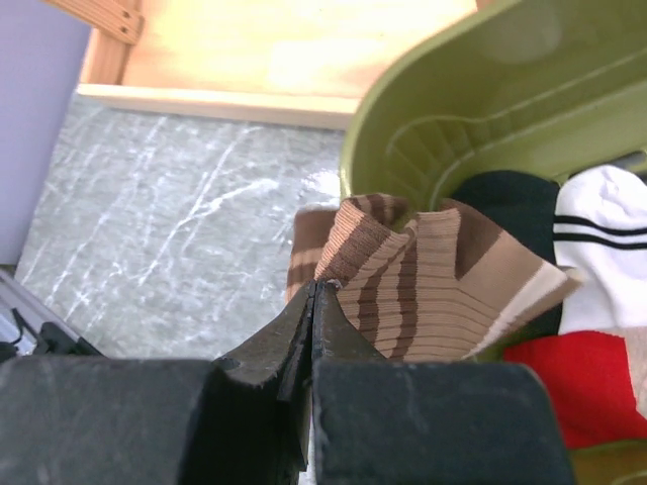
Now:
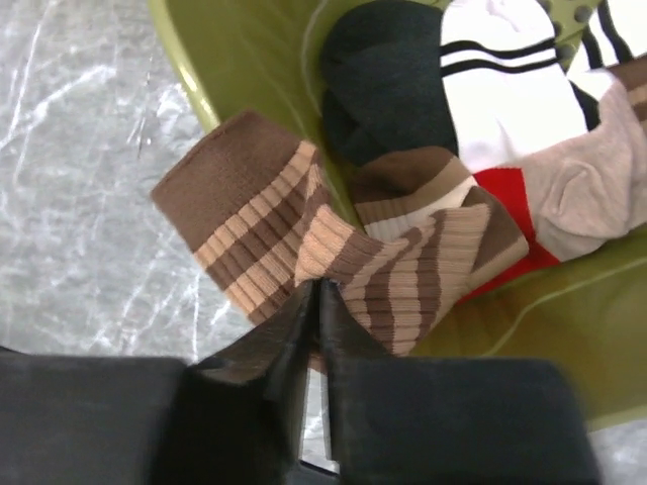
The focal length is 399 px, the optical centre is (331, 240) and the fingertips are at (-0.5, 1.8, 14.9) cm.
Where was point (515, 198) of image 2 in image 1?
[617, 363]
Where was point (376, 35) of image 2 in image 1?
[497, 197]
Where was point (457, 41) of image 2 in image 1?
[570, 216]
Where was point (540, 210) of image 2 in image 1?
[643, 381]
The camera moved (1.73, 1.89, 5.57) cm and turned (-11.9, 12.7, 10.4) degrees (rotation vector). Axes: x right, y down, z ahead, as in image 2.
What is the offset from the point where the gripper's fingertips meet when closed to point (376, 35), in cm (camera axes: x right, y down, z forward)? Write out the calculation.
Same point in image 1: (497, 197)
Lens distortion: small
With the camera's turn undone = (497, 197) rotated by (11.9, -12.7, -10.4) degrees = (389, 94)
Shift in y = 94 − 35 = 59 px
Pixels from centre = 94 − 240 = -146 px
Depth = (focal length × move down − pixels from centre × move ahead) / shift = (399 × 1.89 − (-146) × 5.57) / 59 = (754.11 − (-813.22)) / 59 = 1567.33 / 59 = 26.6 cm
Right of the camera ≈ 3.1 cm
Down from the camera ≈ -13.8 cm
From the fingertips = (right, down, depth) − fingertips = (3.1, -13.8, 26.6) − (-0.5, 1.8, 14.9) = (3.6, -15.6, 11.7) cm
Between the fingers? no
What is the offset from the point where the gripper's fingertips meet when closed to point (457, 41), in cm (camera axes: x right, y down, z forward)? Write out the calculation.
Same point in image 1: (570, 216)
Lens distortion: small
With the camera's turn undone = (570, 216) rotated by (11.9, -12.7, -10.4) degrees = (455, 104)
Shift in y = 104 − 41 = 63 px
Pixels from centre = 104 − 240 = -136 px
Depth = (focal length × move down − pixels from centre × move ahead) / shift = (399 × 1.89 − (-136) × 5.57) / 63 = (754.11 − (-757.52)) / 63 = 1511.63 / 63 = 24.0 cm
Right of the camera ≈ 7.7 cm
Down from the camera ≈ -12.1 cm
From the fingertips = (right, down, depth) − fingertips = (7.7, -12.1, 24.0) − (-0.5, 1.8, 14.9) = (8.2, -13.9, 9.1) cm
Between the fingers? no
